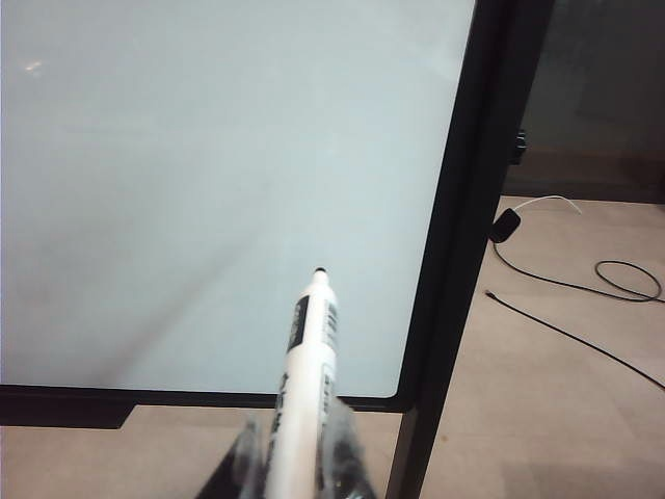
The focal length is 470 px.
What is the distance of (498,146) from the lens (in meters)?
0.272

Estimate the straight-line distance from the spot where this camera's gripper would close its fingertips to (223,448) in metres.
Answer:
1.160

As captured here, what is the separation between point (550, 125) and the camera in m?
2.335

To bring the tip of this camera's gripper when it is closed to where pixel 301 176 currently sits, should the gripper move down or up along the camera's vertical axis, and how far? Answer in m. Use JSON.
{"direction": "up", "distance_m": 0.082}

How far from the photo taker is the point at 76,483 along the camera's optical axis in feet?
3.398

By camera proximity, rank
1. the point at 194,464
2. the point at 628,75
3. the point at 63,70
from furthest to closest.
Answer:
the point at 628,75 → the point at 194,464 → the point at 63,70

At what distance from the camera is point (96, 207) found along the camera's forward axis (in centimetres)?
29.8

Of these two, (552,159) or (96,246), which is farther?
(552,159)

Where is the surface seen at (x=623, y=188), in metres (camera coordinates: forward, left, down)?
(2.512, -1.510, -0.314)

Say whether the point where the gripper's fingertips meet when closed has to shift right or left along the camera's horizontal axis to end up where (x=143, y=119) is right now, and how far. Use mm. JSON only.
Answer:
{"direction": "left", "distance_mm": 103}

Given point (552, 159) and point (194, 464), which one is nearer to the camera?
point (194, 464)

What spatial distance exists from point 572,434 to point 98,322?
3.966ft

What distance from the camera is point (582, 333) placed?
154.7cm

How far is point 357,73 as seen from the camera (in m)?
0.264

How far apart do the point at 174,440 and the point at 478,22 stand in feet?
3.836

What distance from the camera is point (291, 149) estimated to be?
284 millimetres

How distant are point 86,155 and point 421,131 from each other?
19.9cm

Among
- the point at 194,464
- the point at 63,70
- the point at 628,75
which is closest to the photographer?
the point at 63,70

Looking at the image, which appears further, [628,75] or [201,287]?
[628,75]

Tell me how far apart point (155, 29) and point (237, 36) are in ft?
0.140

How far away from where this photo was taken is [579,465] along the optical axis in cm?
111.1

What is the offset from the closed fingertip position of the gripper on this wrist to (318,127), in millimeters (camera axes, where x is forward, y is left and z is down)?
(182, 3, -108)

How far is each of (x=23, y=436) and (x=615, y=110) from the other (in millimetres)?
2653

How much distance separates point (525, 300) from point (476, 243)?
1.509 meters

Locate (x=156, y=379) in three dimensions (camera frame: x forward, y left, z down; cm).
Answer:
(37.1, 14.2, 10.3)

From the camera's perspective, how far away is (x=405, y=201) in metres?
0.304

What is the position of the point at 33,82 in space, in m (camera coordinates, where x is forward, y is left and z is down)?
(0.260, 0.167, -0.091)
